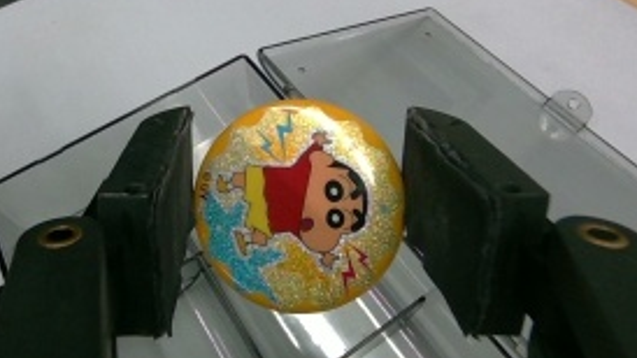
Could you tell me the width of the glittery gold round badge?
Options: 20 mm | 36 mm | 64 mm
36 mm
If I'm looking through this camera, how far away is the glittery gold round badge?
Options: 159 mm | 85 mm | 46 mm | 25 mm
85 mm
